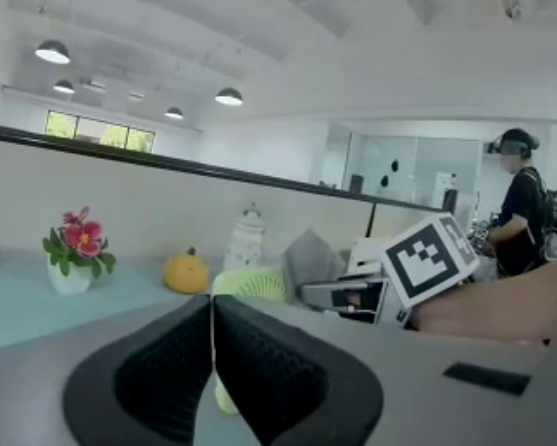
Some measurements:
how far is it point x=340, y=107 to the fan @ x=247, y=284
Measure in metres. 4.68 m
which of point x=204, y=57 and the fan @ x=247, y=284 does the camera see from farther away point x=204, y=57
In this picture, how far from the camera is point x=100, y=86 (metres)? 4.36 m
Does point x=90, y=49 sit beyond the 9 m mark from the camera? no
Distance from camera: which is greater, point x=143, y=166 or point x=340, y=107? point x=340, y=107
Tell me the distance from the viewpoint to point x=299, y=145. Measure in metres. 5.04 m
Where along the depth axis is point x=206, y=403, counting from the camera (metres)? 0.27 m
